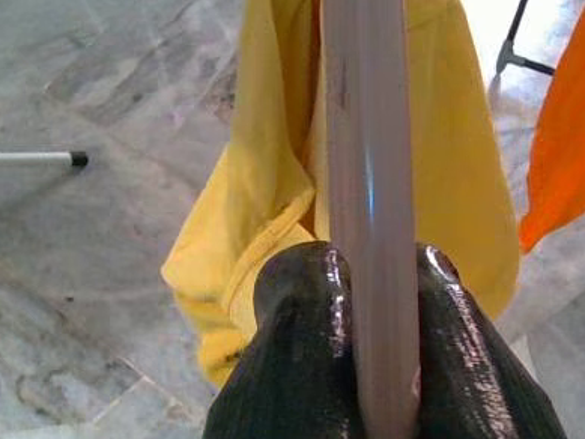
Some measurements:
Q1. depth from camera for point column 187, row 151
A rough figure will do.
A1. Close to 1161mm.

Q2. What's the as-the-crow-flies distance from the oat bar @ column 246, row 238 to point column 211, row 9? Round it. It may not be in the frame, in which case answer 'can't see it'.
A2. can't see it

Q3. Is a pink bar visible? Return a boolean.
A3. True

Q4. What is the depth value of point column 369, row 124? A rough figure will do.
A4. That's 68mm.

